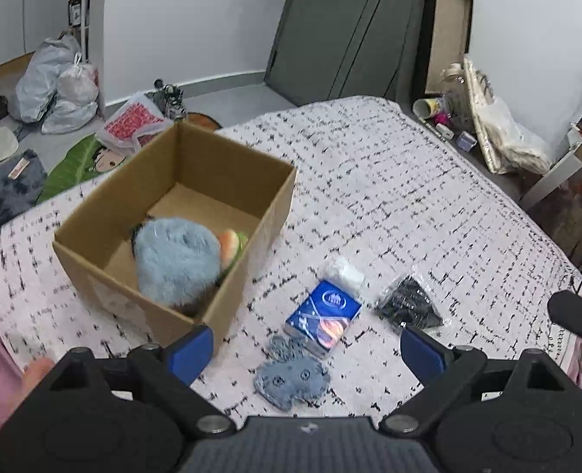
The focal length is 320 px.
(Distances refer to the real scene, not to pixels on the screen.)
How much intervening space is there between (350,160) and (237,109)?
109.3 centimetres

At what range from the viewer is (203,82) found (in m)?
1.379

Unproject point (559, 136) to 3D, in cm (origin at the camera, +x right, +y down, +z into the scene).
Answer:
(88.7, -35.2, 75.4)

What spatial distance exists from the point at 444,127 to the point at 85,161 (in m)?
1.189

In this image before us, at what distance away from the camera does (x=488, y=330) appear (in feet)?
1.113

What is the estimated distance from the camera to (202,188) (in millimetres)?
386

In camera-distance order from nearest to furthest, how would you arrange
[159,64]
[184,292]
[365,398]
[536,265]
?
[184,292] < [365,398] < [536,265] < [159,64]

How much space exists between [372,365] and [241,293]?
14.7 centimetres

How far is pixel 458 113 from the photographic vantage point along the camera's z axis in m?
0.786

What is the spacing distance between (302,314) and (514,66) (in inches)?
43.65

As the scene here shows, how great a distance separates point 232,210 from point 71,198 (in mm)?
210

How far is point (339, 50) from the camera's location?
4.156ft

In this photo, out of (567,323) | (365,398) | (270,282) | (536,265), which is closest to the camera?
(567,323)

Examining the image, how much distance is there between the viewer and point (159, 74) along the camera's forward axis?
119.4 centimetres

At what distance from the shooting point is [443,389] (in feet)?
0.224

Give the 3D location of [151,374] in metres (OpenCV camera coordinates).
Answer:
(-0.039, 0.037, 0.077)

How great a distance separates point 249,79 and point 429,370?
5.712 feet

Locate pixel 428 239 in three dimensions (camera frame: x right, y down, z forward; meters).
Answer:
(0.197, 0.002, 0.431)

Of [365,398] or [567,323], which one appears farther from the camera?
[365,398]

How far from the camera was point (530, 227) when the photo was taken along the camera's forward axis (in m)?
0.531

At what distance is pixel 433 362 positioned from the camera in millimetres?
99

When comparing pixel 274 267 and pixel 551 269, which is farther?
pixel 551 269

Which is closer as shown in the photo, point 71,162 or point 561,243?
point 561,243
